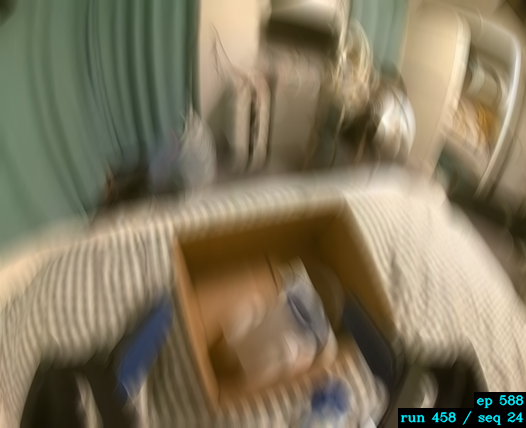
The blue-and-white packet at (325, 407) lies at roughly 0.188 metres from the camera.
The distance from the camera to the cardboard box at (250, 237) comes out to 0.288 metres.
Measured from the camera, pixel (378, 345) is 0.066 metres away.
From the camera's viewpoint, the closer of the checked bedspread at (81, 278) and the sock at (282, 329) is the sock.
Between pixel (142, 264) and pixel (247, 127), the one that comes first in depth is pixel (142, 264).
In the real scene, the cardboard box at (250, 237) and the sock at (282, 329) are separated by 0.130 metres, point to point.
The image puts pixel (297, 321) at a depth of 0.177 metres.
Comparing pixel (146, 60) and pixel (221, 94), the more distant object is pixel (221, 94).
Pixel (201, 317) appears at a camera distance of 0.277 metres.
